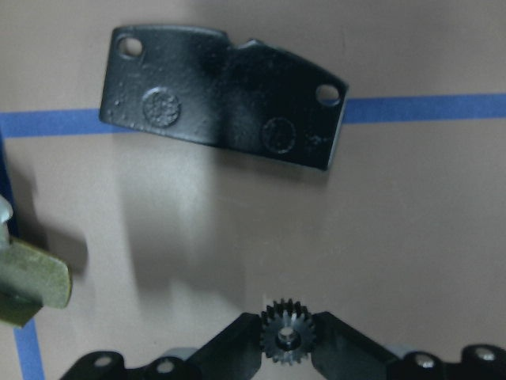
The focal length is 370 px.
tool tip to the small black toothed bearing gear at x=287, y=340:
32 millimeters
